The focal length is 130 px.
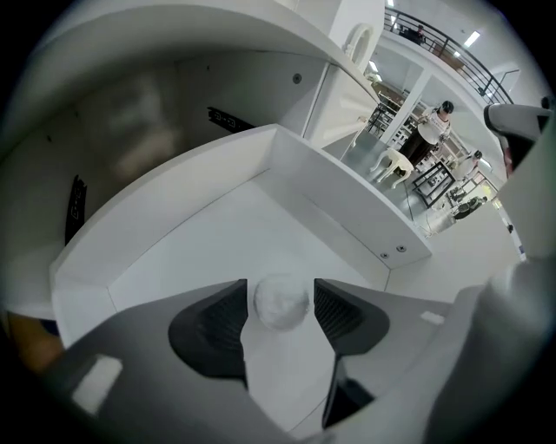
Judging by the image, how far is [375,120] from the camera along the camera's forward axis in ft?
9.782

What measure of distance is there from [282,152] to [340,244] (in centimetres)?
17.1

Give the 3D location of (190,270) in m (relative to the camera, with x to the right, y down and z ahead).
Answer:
(-0.100, 0.058, 0.126)

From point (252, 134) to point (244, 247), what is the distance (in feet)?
0.464

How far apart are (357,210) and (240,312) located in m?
0.188

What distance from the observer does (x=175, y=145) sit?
1.254ft

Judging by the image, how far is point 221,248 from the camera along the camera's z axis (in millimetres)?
147

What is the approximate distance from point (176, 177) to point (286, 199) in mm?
147

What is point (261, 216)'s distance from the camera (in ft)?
0.587

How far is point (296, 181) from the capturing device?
21.3 centimetres

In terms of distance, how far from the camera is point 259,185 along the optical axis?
0.204 meters

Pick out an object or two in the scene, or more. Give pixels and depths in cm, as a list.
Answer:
- open white drawer (343, 208): 18.7 cm

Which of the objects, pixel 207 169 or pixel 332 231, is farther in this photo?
pixel 332 231

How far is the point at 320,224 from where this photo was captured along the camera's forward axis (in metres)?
0.194

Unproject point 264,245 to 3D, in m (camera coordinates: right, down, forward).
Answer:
(-0.019, 0.033, 0.160)

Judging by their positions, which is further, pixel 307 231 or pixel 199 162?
pixel 307 231

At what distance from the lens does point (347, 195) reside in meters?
0.173
